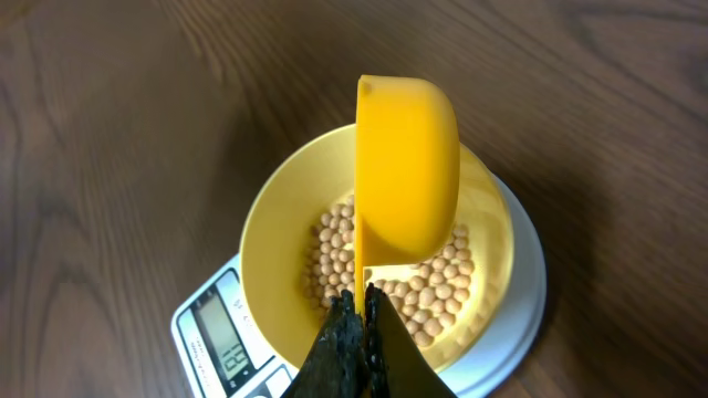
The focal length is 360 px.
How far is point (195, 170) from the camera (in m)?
0.324
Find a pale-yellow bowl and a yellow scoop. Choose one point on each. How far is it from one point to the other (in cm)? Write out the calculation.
Pale-yellow bowl: at (311, 182), depth: about 19.3 cm
Yellow scoop: at (406, 188), depth: about 9.6 cm
Offset in the image plane: about 3.6 cm
Depth offset = 19.3 - 9.6 = 9.7 cm
Total distance = sqrt(offset in the image plane^2 + depth offset^2) = sqrt(3.6^2 + 9.7^2) = 10.3 cm
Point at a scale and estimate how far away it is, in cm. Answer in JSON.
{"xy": [235, 368], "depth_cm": 21.2}
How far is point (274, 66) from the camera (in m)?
0.357
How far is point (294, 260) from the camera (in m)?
0.188
